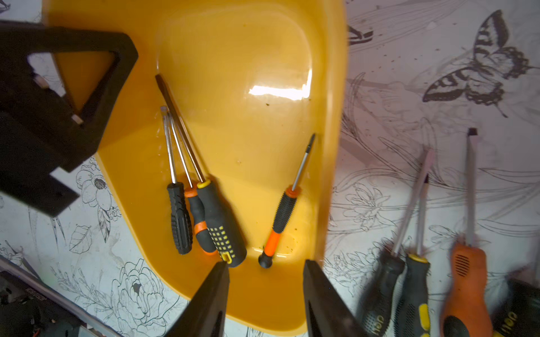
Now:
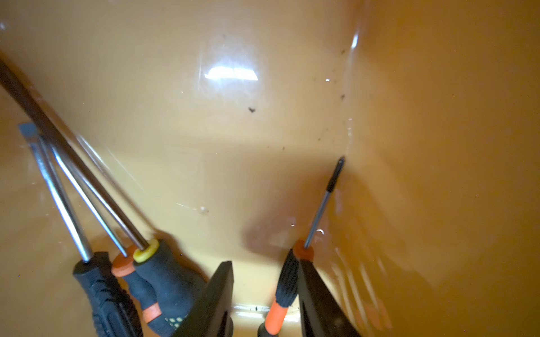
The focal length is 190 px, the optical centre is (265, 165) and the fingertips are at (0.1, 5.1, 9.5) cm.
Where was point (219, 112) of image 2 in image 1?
[252, 105]
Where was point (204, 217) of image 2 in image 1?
[238, 166]
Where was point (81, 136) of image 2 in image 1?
[183, 115]
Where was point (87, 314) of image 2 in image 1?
[168, 215]
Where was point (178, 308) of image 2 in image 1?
[216, 221]
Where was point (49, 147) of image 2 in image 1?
[170, 119]
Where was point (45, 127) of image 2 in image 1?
[171, 108]
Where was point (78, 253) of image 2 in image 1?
[170, 178]
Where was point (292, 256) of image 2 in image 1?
[285, 195]
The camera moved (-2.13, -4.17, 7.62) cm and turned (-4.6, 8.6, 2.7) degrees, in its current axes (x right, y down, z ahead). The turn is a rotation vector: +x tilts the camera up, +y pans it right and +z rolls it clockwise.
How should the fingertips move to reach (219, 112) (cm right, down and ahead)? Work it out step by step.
Same point in image 1: (252, 105)
Lens distortion: small, but non-square pixels can throw off triangulation
Depth by eye ≈ 7.9 cm
Right of the camera ≈ -1.9 cm
Down from the camera ≈ -2.0 cm
Offset = (right, down, depth) - fingertips = (-1.9, -2.0, 7.9) - (0.1, 5.1, 9.5) = (-2.0, -7.1, -1.6) cm
If I closed now, would that point be between the fingertips? no
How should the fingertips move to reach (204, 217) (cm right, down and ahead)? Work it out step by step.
Same point in image 1: (238, 166)
Lens distortion: small
With the camera's turn undone = (238, 166) rotated by (4.6, -8.6, -2.7) degrees = (208, 152)
Disparity in y = 152 - 217 = -65 px
Pixels from centre = 152 - 165 = -13 px
Depth = (focal length × move down - pixels from centre × move ahead) / disparity = (190 × (-4.17) - (-13) × 7.62) / (-65) = (-792.3 - (-99.06)) / (-65) = -693.24 / (-65) = 10.7 cm
Right of the camera ≈ -3.4 cm
Down from the camera ≈ 2.7 cm
Offset = (right, down, depth) - fingertips = (-3.4, 2.7, 10.7) - (0.1, 5.1, 9.5) = (-3.5, -2.4, 1.2) cm
If I closed now, would that point be between the fingertips? no
